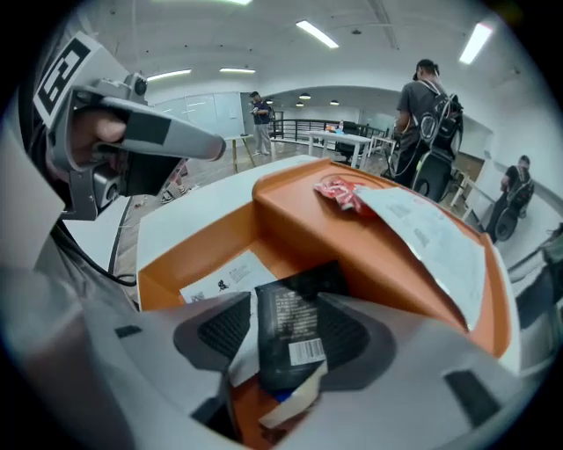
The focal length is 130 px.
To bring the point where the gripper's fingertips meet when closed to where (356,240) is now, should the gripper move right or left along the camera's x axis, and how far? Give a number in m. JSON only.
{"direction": "right", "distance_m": 0.054}

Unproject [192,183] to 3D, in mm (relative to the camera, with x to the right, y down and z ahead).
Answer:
(-1913, -942, 2399)

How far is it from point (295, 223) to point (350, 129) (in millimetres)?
2961

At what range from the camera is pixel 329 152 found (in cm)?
327.2

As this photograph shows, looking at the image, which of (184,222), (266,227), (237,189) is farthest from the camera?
(237,189)

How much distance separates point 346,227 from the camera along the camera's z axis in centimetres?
8.7

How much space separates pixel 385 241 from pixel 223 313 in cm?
10.8

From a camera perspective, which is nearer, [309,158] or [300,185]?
[300,185]

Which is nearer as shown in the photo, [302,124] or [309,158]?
[309,158]

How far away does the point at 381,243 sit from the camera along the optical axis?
7.5 cm

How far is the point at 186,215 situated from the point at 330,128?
2355mm

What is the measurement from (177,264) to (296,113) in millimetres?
6129

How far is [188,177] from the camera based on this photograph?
2679 millimetres

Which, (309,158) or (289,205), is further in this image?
(309,158)

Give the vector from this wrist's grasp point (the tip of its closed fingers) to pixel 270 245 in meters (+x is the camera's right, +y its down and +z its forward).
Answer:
(-0.008, -0.032, 0.046)

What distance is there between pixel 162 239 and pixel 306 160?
0.477 m

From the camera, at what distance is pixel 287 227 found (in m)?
0.112

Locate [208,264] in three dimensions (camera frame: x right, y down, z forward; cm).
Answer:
(-7.7, 3.9, 12.5)

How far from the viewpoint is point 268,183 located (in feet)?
0.424

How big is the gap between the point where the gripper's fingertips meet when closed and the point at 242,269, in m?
0.047

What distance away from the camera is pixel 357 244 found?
0.075m

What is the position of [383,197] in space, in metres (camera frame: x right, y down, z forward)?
(0.084, -0.026, 0.096)

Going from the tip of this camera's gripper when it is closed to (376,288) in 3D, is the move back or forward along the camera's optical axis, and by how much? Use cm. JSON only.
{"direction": "back", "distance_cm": 4.1}

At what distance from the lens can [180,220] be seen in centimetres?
21.3

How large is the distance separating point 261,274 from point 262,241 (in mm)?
43

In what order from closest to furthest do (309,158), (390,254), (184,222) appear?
1. (390,254)
2. (184,222)
3. (309,158)

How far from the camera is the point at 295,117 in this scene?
434.7cm
